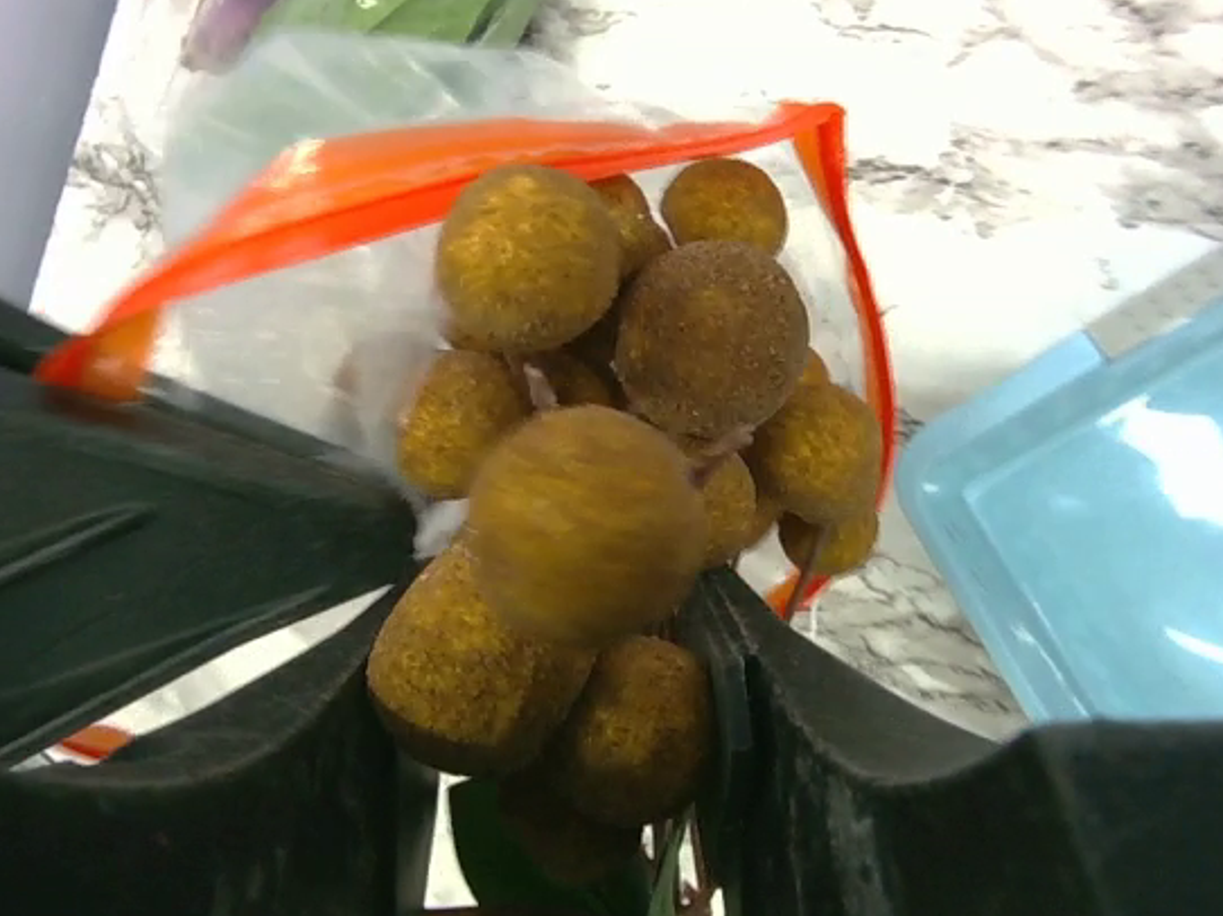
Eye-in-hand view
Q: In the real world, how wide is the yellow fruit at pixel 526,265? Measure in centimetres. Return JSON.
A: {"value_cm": 2.1}
